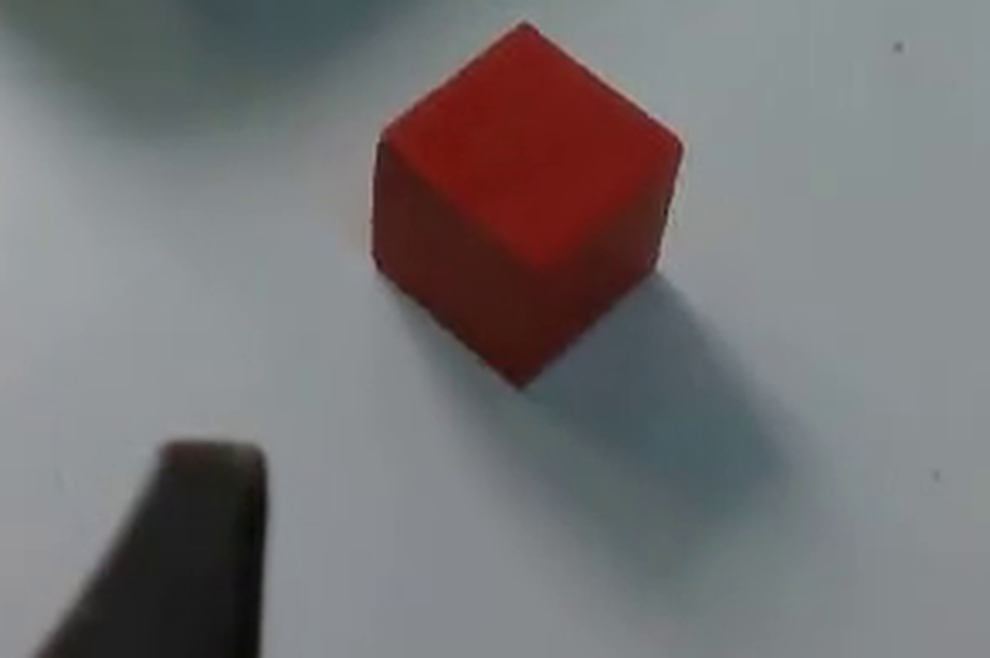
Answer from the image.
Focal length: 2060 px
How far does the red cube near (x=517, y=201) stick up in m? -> It's 0.051 metres tall.
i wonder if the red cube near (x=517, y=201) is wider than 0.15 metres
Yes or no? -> No
